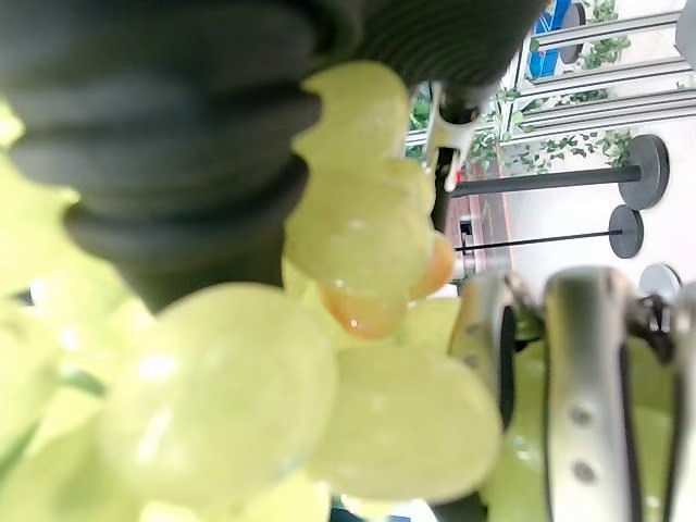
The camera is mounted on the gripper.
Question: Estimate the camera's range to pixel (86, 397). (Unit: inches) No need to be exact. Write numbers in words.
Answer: Three inches

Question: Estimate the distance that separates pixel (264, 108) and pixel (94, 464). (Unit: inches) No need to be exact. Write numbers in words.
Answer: Three inches

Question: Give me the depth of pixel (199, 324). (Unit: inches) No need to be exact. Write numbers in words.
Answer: Two inches

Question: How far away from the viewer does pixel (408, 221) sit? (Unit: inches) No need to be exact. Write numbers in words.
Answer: Three inches

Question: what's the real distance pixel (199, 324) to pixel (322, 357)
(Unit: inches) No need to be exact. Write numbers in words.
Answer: One inch

